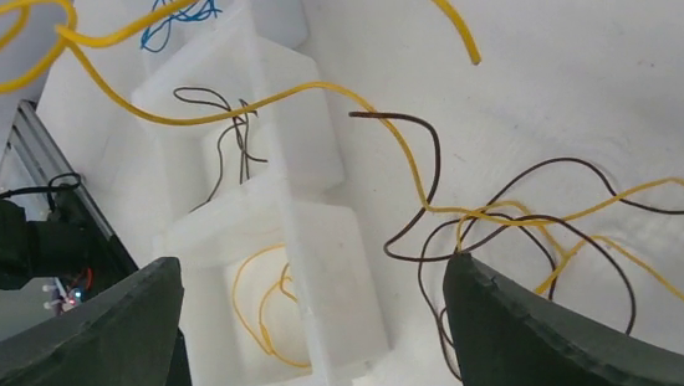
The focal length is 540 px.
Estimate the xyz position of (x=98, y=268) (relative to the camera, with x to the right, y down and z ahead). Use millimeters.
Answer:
(-271, 83, 575)

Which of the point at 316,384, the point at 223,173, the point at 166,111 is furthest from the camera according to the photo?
the point at 223,173

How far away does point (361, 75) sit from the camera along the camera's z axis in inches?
15.07

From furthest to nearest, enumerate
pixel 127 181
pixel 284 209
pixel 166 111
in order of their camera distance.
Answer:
pixel 127 181 → pixel 166 111 → pixel 284 209

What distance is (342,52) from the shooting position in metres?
0.395

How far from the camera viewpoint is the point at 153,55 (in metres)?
0.459

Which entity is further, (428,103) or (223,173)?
(223,173)

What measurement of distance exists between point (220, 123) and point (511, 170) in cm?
25.8

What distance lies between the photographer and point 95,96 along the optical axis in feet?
2.049

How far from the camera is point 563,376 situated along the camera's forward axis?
80mm

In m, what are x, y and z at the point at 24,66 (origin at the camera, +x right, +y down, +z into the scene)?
(-0.459, -0.184, 0.743)

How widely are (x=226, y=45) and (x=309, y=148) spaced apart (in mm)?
92

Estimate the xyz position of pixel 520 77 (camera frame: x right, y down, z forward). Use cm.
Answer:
(10.1, -6.7, 31.1)

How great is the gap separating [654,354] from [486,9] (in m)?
0.285

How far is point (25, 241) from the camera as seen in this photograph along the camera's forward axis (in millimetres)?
542

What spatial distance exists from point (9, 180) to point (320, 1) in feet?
2.028

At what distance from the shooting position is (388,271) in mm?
355

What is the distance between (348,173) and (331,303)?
4.23 inches

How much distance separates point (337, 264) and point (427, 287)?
5.8cm

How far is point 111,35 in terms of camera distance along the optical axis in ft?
1.857

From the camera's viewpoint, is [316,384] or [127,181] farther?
[127,181]

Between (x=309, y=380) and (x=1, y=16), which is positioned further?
(x=1, y=16)

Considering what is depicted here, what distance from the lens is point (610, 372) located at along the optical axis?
0.228 ft
